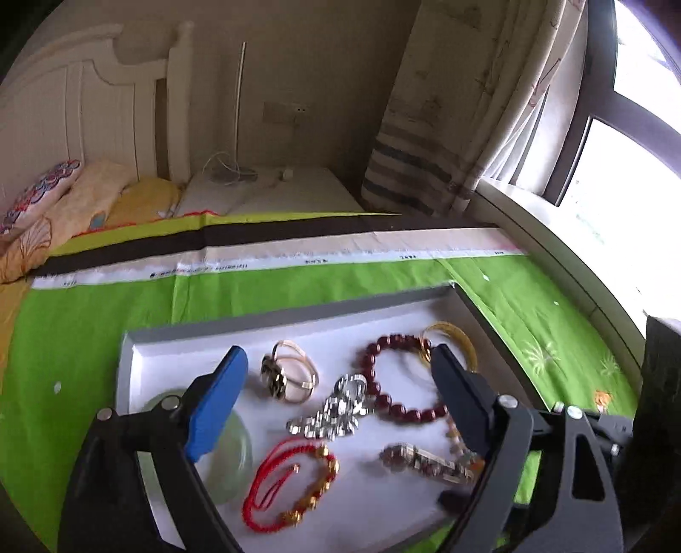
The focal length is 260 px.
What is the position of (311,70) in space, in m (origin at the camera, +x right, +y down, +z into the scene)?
(-0.094, -0.702, 0.671)

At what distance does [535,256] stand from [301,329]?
0.48 meters

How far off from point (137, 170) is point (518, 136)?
3.841 ft

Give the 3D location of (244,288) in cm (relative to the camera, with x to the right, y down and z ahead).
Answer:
(-8.7, 0.8, 23.1)

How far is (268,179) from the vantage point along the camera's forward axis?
77.5 centimetres

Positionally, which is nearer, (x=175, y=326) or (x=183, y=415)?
(x=183, y=415)

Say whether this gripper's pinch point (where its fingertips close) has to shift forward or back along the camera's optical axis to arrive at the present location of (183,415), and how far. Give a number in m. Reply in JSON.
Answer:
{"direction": "back", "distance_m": 0.069}

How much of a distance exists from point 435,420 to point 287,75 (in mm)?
953

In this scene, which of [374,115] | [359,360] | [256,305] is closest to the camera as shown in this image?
[359,360]

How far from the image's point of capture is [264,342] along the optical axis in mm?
187

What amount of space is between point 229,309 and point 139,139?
850mm

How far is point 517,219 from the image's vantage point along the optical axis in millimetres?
453

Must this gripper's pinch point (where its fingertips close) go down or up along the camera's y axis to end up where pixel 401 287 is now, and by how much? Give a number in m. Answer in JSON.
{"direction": "up", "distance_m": 0.026}

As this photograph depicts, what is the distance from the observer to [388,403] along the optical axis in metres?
0.16

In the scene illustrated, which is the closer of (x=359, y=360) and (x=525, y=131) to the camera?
(x=359, y=360)

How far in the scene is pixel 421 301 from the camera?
0.24 meters

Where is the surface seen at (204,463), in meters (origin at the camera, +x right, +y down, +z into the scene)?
(-0.075, 0.103, 0.106)

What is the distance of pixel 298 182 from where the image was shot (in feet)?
2.59

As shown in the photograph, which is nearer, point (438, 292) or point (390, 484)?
point (390, 484)

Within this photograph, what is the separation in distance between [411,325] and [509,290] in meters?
0.19

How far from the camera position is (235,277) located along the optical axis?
24.0 cm

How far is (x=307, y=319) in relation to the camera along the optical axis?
19.7cm

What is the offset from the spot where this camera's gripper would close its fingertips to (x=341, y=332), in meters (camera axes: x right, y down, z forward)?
(0.002, 0.008, 0.079)

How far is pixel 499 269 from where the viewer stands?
349mm

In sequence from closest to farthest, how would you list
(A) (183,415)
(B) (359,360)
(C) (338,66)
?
(A) (183,415)
(B) (359,360)
(C) (338,66)

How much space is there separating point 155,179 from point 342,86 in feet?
2.37

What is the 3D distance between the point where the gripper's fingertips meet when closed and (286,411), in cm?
6.7
